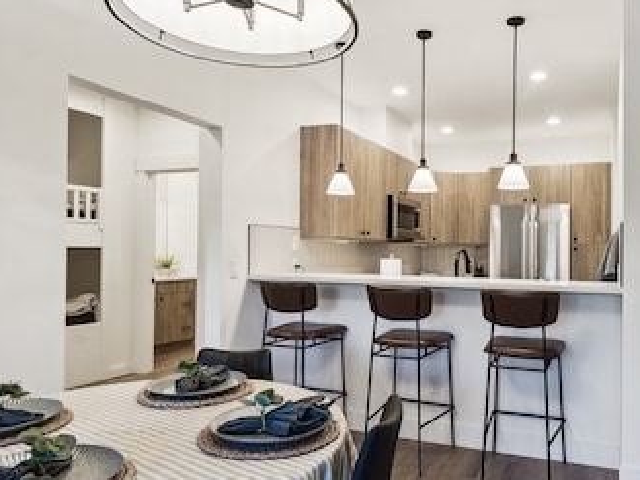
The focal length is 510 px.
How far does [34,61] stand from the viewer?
2.58m

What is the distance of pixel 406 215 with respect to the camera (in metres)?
5.52

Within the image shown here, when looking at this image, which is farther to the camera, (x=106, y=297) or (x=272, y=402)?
(x=106, y=297)

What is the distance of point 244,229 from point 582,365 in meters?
2.47

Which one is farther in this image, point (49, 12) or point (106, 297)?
point (106, 297)

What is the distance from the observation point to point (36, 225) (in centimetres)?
260

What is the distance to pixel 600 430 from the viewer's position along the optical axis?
9.11ft

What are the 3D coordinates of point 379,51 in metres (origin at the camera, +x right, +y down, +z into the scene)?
(0.48, -1.40, 3.82)

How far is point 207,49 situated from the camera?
5.66 ft

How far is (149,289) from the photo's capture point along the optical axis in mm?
5481

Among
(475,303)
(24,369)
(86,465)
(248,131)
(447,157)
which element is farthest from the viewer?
(447,157)

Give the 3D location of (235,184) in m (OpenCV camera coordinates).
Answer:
(-0.55, -0.39, 3.81)

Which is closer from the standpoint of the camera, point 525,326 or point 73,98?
point 525,326

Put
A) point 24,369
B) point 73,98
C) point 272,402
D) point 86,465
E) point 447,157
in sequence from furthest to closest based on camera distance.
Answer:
point 447,157
point 73,98
point 24,369
point 272,402
point 86,465

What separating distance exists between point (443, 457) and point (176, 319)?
4.67 m

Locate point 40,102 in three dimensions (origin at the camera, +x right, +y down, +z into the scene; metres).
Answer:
(-1.21, -0.62, 2.60)

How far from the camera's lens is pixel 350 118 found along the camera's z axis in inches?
208

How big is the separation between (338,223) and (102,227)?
2265mm

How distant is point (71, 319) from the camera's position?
16.6ft

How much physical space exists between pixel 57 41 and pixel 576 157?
5306 millimetres

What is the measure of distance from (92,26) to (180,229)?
205 inches

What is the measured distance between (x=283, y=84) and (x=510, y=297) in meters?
2.59

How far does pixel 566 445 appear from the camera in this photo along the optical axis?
286cm
